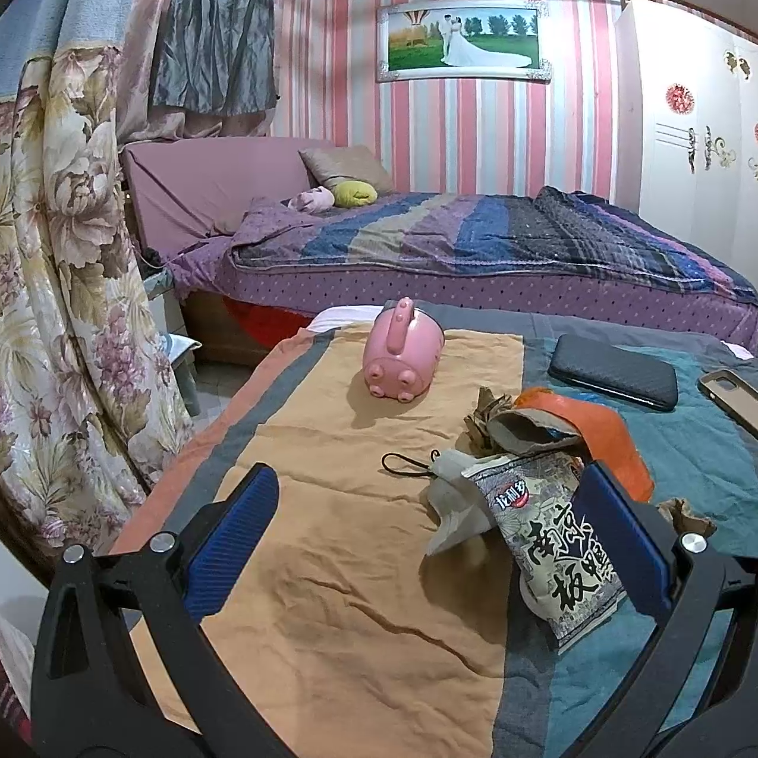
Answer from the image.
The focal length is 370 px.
**Question:** I'm about to grab the pink piggy bank @ (403, 357). How wide is it? Give it in centimeters.
**Answer:** 7.0

**Question:** Which is nearer to us in this shot, the cloth-covered table @ (367, 609) or the orange plastic scrap @ (605, 437)?
**Answer:** cloth-covered table

**Question:** How far from the camera would you say the grey printed snack bag @ (552, 550) is? Give it in centimeters.
**Answer:** 16.5

